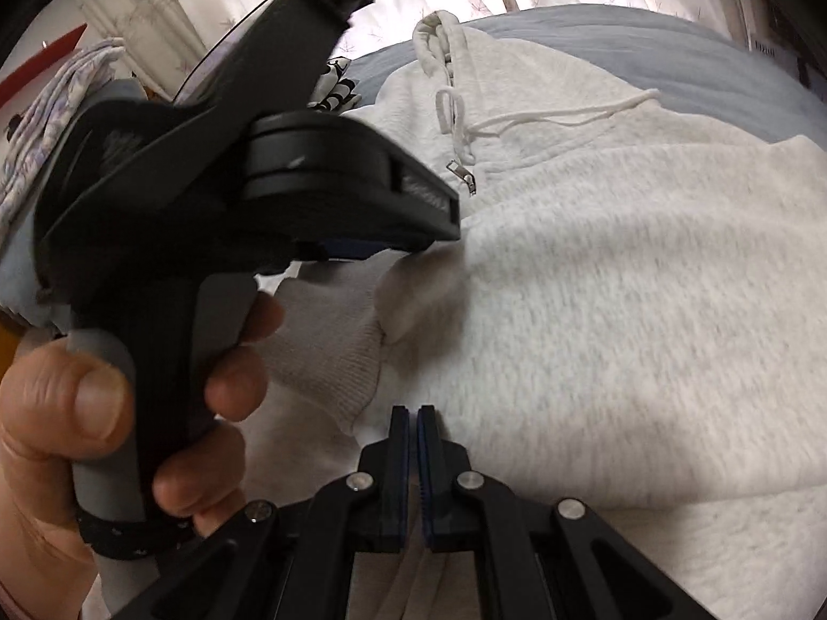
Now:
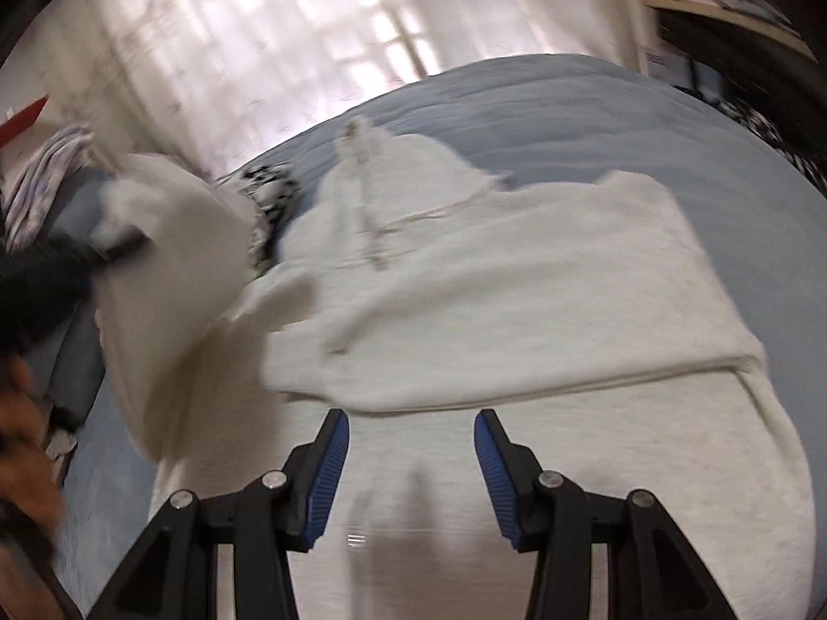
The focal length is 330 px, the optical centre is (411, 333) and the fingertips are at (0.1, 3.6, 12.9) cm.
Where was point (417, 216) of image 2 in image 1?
[533, 115]
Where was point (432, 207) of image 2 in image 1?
[555, 109]
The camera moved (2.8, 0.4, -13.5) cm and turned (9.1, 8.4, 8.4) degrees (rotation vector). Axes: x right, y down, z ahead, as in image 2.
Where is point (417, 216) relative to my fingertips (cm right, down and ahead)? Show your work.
In image 1: (533, 115)
Lens distortion: too large to triangulate
Depth ≈ 33.4 cm
Right of the camera ≈ 0.6 cm
Down from the camera ≈ -12.4 cm
From the fingertips = (right, down, depth) − fingertips = (0.6, -12.4, 33.4) − (0.1, 3.6, 12.9) = (0.5, -16.0, 20.5) cm
If I closed now, would that point be between the fingertips? no
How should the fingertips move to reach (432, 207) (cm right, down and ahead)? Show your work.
In image 1: (555, 109)
Lens distortion: too large to triangulate
Depth ≈ 33.6 cm
Right of the camera ≈ 2.2 cm
Down from the camera ≈ -13.5 cm
From the fingertips = (right, down, depth) − fingertips = (2.2, -13.5, 33.6) − (0.1, 3.6, 12.9) = (2.1, -17.1, 20.7) cm
If I closed now, would that point be between the fingertips? no
